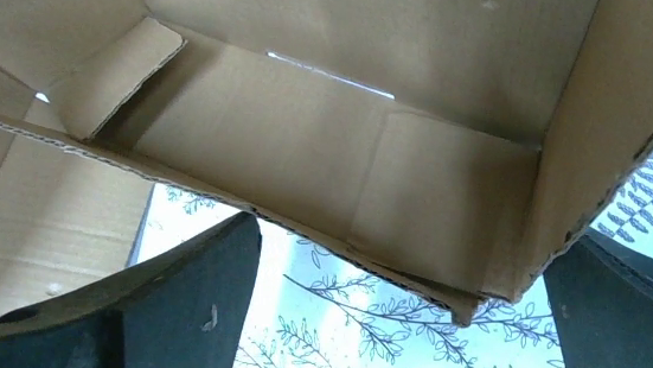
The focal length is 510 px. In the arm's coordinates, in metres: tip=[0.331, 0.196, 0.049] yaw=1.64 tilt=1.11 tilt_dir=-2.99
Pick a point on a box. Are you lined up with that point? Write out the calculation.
Box: pixel (390, 52)
Where the gripper would land, going straight down: (416, 233)
Offset right in the picture: about -0.005 m
Offset up in the picture: about 0.059 m
Picture right, in the arm's axes = (cos(yaw), sin(yaw)) = (cos(1.64), sin(1.64)) = (-0.069, 0.998)
Picture up, in the arm's axes = (-sin(yaw), cos(yaw)) = (-0.998, -0.069)
Move = offset right * picture right + offset up * picture up = -0.005 * (-0.069, 0.998) + 0.059 * (-0.998, -0.069) = (-0.059, -0.009) m
New position = tip + move = (0.331, 0.196) + (-0.059, -0.009) = (0.272, 0.187) m
Distance to move = sqrt((-0.059)^2 + (-0.009)^2) = 0.060 m
Lined up (within 0.02 m)? 0.060 >= 0.02, so no
